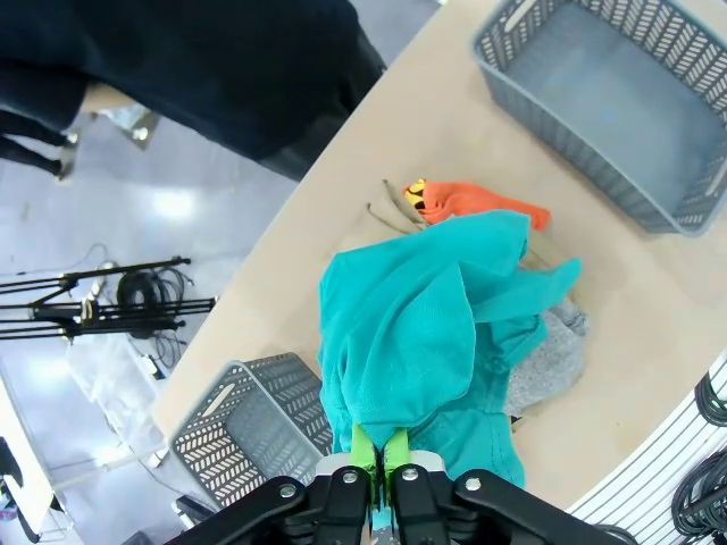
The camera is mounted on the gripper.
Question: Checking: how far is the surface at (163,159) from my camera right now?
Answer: 1.773 m.

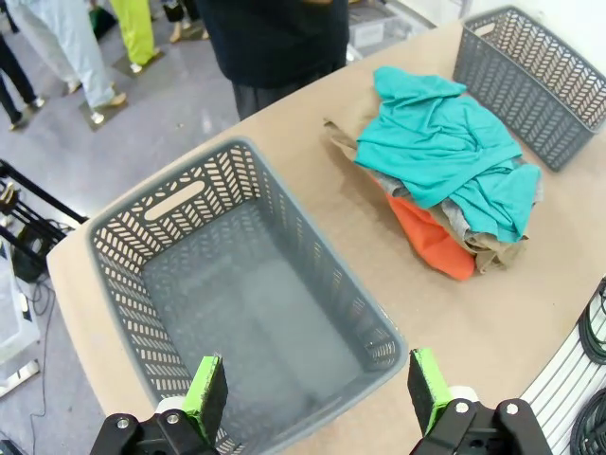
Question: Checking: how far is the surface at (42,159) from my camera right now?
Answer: 1.655 m.

